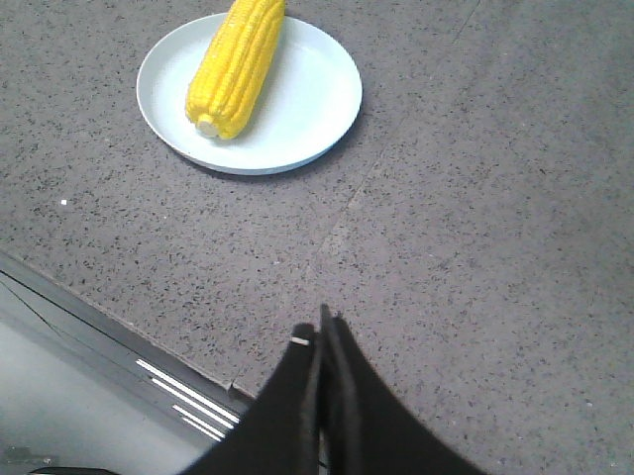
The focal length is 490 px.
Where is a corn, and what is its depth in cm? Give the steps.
Location: (225, 86)
Opposite edges: (206, 52), (266, 76)
Apparent span = sqrt((266 - 206)**2 + (76 - 52)**2) = 65 px
Physical span ~ 5.0 cm
Distance from the camera = focal length * physical span / apparent span = 490 * 5.0 / 65 = 37.7 cm
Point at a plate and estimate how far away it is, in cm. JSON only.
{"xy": [309, 101], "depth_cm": 42.6}
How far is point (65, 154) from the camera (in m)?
0.376
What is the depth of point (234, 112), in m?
0.366
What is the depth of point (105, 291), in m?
0.320
